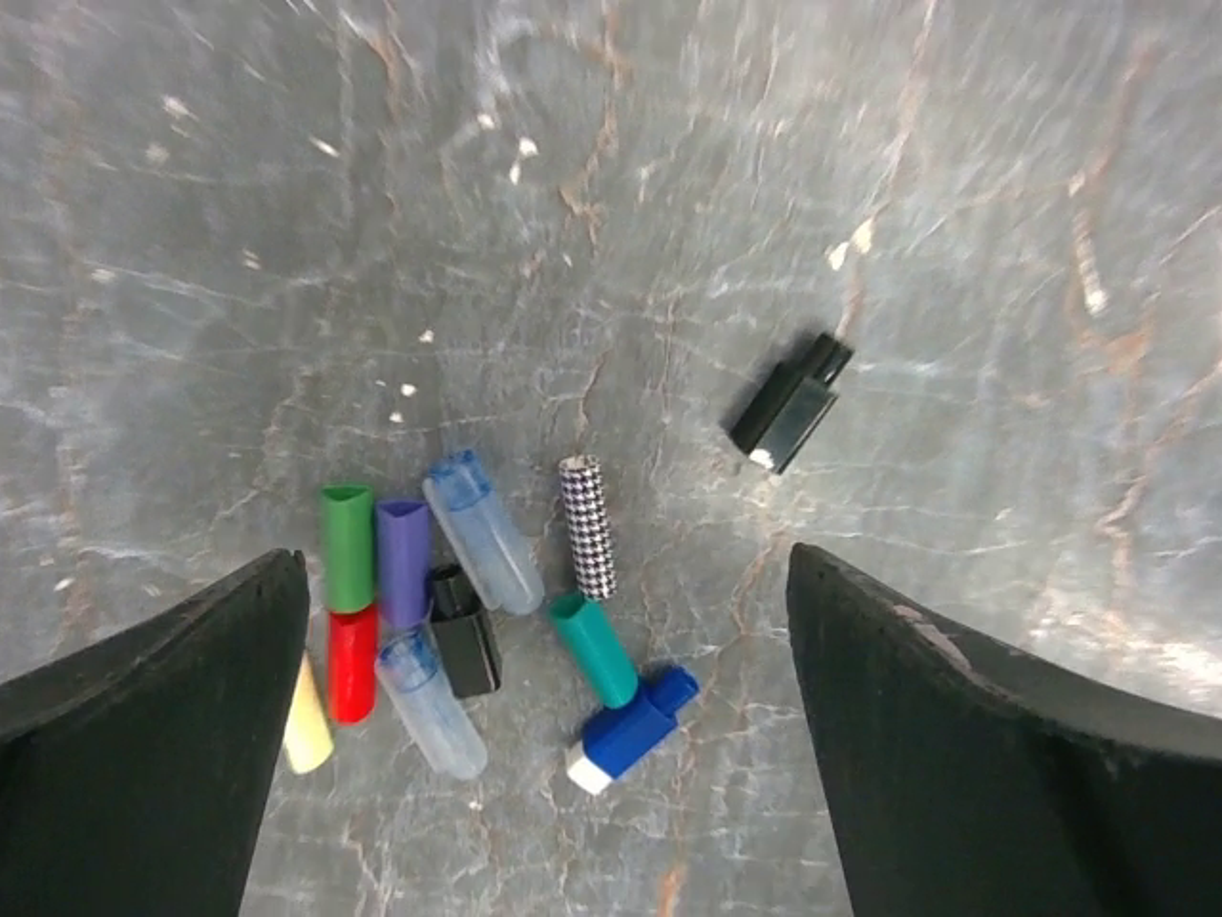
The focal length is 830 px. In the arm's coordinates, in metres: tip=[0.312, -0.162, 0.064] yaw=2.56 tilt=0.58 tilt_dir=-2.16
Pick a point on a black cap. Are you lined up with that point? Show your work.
Black cap: at (461, 619)
Going straight down, the gripper lands at: (545, 468)
Error right in the picture ~ -0.020 m
Error up in the picture ~ -0.036 m
Picture right, in the arm's axes = (cos(yaw), sin(yaw)) = (cos(2.56), sin(2.56)) = (-0.836, 0.549)
Picture up, in the arm's axes = (-sin(yaw), cos(yaw)) = (-0.549, -0.836)
Move = error right * picture right + error up * picture up = -0.020 * (-0.836, 0.549) + (-0.036) * (-0.549, -0.836) = (0.036, 0.019) m
Target = tip + move = (0.312, -0.162) + (0.036, 0.019) = (0.348, -0.143) m
Distance to move = sqrt(0.036**2 + 0.019**2) = 0.041 m
Lined up (within 0.02 m)? 0.041 >= 0.02, so no
